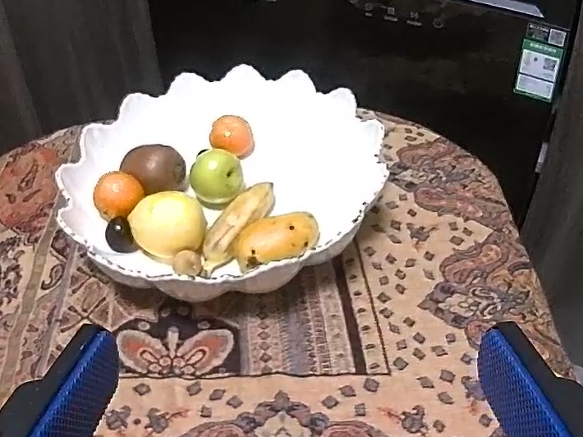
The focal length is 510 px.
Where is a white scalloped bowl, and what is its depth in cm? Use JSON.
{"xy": [300, 127], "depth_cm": 50.9}
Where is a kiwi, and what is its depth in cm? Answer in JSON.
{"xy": [155, 164], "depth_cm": 44.2}
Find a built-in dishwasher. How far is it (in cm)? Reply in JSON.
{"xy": [447, 23], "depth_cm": 52.2}
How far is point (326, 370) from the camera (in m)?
0.335
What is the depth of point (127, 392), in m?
0.323
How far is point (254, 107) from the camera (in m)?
0.528
